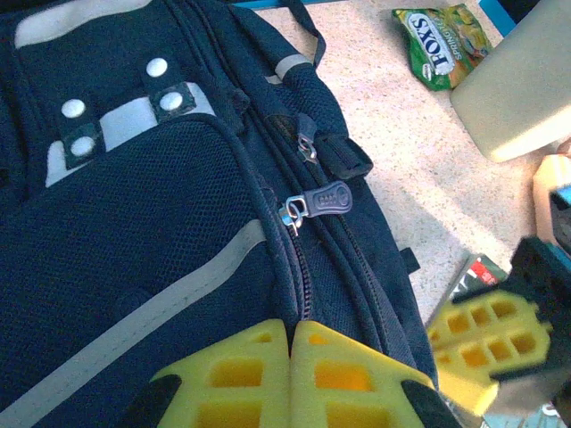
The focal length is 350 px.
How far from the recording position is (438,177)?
0.413m

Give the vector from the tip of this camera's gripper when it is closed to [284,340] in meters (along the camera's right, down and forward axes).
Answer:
(-0.002, -0.006, -0.015)

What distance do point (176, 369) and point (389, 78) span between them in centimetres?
46.7

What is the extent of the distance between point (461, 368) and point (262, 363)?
145 millimetres

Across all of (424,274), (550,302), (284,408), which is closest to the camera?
(284,408)

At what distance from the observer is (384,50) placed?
472 millimetres

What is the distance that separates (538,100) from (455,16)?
20.8 centimetres

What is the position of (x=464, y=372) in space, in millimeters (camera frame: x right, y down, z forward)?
(88, 78, 169)

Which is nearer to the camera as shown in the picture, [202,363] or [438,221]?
[202,363]

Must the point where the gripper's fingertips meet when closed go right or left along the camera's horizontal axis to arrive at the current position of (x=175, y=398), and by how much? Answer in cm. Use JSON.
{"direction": "left", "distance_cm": 2.0}

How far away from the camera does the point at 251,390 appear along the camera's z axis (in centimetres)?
6.0

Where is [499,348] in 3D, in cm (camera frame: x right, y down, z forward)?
(10.7, 6.8, 17.2)

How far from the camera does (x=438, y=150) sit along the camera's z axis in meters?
0.430

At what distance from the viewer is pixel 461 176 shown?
0.424 m

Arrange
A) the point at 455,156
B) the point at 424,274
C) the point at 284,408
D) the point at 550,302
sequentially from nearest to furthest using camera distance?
the point at 284,408 < the point at 550,302 < the point at 424,274 < the point at 455,156

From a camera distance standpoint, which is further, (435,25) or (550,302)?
(435,25)

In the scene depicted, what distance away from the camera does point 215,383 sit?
0.069m

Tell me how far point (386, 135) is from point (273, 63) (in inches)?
8.25

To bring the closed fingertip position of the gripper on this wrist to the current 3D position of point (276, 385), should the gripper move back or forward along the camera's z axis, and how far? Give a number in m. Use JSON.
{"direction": "back", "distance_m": 0.032}

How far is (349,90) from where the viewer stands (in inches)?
16.73

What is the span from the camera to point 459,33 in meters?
0.481

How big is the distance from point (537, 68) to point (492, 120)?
7.3 centimetres

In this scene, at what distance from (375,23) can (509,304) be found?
44.1cm

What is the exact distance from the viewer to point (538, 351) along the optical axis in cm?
16.1

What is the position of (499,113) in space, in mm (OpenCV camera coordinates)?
(259, -121, 417)

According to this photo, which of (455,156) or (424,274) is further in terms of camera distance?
(455,156)

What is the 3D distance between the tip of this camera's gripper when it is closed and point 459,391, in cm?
12.9
